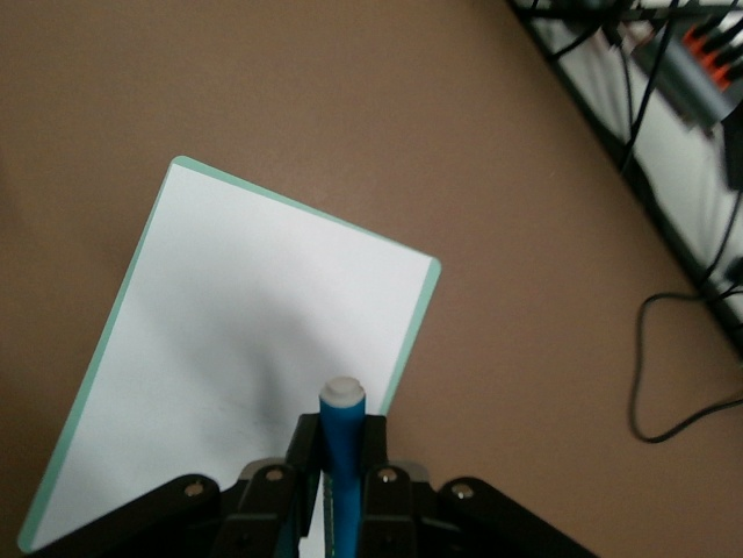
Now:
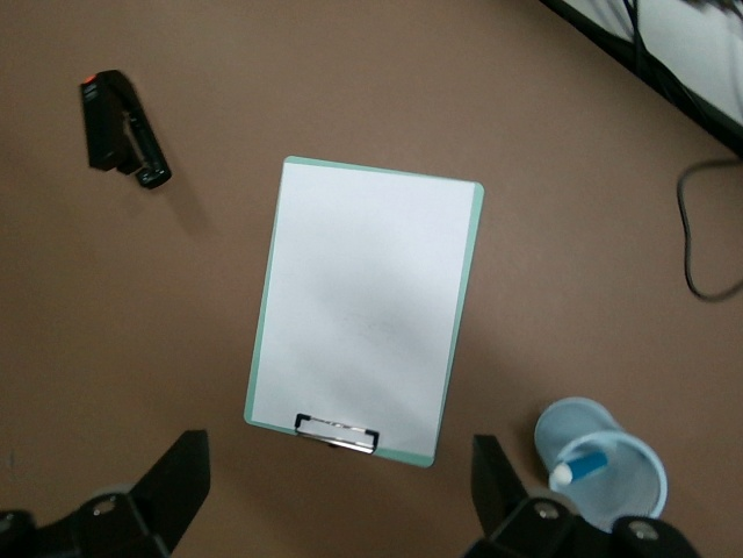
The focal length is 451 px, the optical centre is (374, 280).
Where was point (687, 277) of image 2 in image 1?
[631, 410]
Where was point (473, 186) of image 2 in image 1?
[429, 261]
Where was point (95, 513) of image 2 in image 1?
on the gripper
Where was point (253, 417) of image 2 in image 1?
[34, 545]
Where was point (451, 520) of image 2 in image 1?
out of view
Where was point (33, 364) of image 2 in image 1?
out of view
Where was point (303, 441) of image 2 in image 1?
out of view
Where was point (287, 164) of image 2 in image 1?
[176, 166]
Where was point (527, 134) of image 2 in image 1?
[502, 213]
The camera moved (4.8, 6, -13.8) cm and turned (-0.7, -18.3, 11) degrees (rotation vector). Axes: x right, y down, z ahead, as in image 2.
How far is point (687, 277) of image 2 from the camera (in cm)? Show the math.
In image 1: (631, 410)
Lens distortion: small
Without the rotation = (631, 410) rotated by (0.7, 18.3, -11) degrees = (902, 359)
Disparity in x = 902 - 687 = 215 px
Pixels from centre = 902 - 374 = 528 px
Depth = (focal length × move right - pixels from centre × move ahead) / disparity = (451 × 4.8 - 528 × (-13.8)) / 215 = (2164.8 - (-7286.4)) / 215 = 9451.2 / 215 = 44.0 cm
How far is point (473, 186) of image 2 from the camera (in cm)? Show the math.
In image 1: (429, 261)
Lens distortion: small
Without the rotation = (429, 261) rotated by (0.7, 18.3, -11) degrees = (580, 227)
Disparity in x = 580 - 473 = 107 px
Pixels from centre = 580 - 374 = 206 px
Depth = (focal length × move right - pixels from centre × move ahead) / disparity = (451 × 4.8 - 206 × (-13.8)) / 107 = (2164.8 - (-2842.8)) / 107 = 5007.6 / 107 = 46.8 cm
